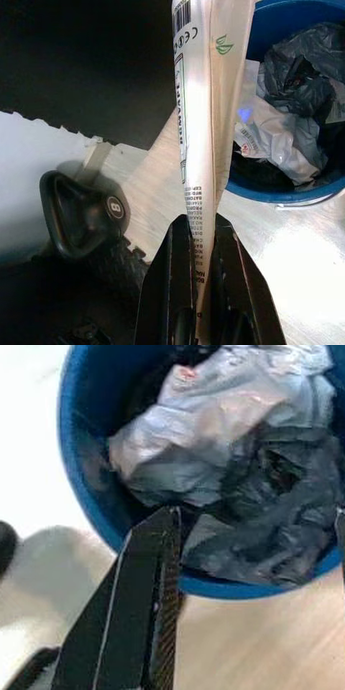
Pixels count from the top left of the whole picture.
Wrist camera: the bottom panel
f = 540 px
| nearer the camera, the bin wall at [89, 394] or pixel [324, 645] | the bin wall at [89, 394] |
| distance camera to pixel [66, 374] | 44.7 centimeters |
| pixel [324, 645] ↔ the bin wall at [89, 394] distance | 44.5 centimeters |
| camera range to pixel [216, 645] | 71.4 centimeters |
